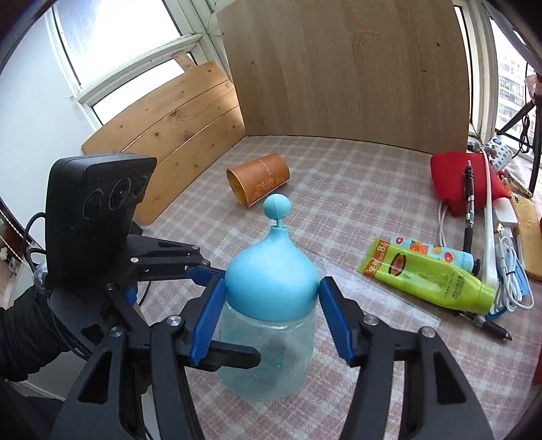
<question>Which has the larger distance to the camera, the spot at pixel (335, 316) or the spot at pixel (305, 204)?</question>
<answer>The spot at pixel (305, 204)</answer>
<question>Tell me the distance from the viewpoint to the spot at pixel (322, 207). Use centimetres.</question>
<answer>28.4 centimetres</answer>
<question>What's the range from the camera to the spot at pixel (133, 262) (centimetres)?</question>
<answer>13.3 centimetres</answer>
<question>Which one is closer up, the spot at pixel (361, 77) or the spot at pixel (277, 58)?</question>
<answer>The spot at pixel (361, 77)</answer>
